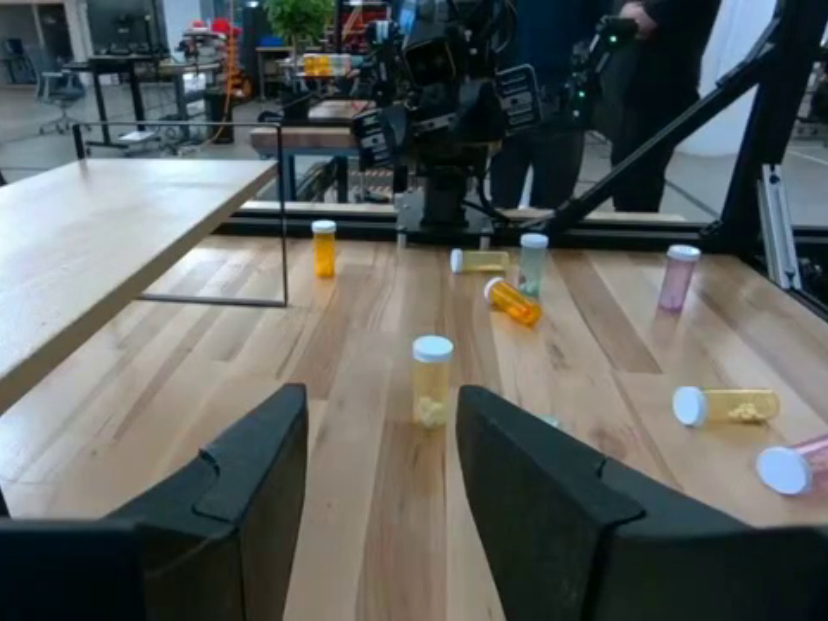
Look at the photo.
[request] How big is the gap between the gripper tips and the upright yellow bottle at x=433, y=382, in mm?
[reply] approx. 275 mm
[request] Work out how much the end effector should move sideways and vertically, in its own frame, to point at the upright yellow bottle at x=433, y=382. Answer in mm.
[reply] 51 mm to the right, 116 mm down
